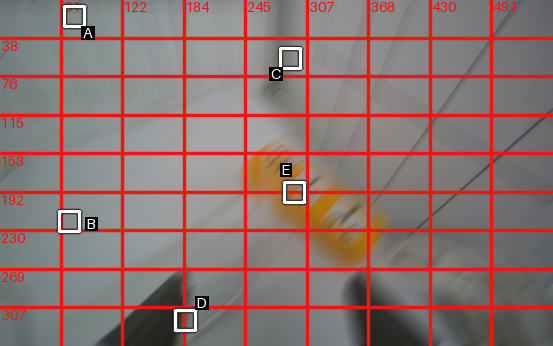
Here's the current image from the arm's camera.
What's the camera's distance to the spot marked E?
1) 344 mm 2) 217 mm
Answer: 2)
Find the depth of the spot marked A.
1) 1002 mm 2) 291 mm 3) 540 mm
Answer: 2)
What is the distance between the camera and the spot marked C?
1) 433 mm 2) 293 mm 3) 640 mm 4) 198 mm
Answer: 1)
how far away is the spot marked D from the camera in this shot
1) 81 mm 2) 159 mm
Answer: 2)
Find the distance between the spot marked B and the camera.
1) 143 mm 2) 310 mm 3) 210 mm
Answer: 3)
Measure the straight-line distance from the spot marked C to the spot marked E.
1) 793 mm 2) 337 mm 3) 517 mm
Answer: 2)
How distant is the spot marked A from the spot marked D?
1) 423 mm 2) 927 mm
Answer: 1)
